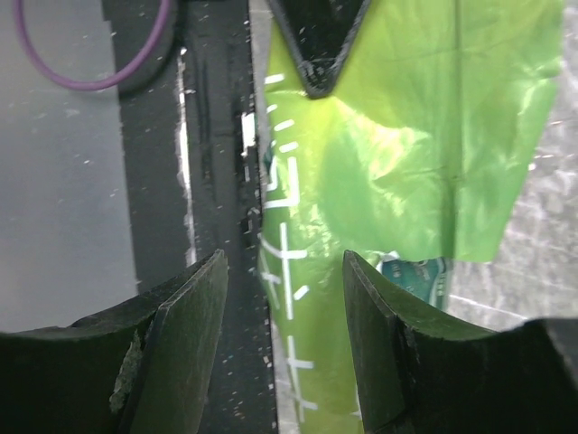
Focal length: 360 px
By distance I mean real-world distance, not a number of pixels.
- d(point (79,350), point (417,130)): 15.8 cm.
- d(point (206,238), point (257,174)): 7.4 cm.
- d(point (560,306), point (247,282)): 30.3 cm.
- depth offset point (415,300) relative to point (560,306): -24.8 cm.
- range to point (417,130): 16.7 cm.
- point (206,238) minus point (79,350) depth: 27.0 cm.
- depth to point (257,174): 32.1 cm.
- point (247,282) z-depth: 32.5 cm.
